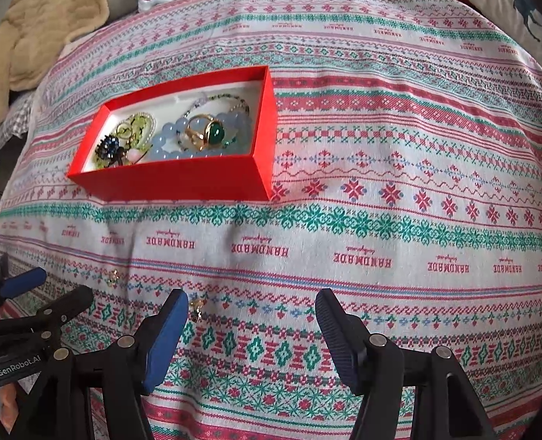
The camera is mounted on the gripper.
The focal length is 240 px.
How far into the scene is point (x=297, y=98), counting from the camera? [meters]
0.218

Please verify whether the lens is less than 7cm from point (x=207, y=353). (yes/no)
no

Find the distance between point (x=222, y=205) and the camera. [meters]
0.181

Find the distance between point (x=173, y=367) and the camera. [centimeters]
14.1

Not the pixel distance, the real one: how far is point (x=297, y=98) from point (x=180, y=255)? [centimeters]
18.2

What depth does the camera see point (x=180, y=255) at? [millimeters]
174

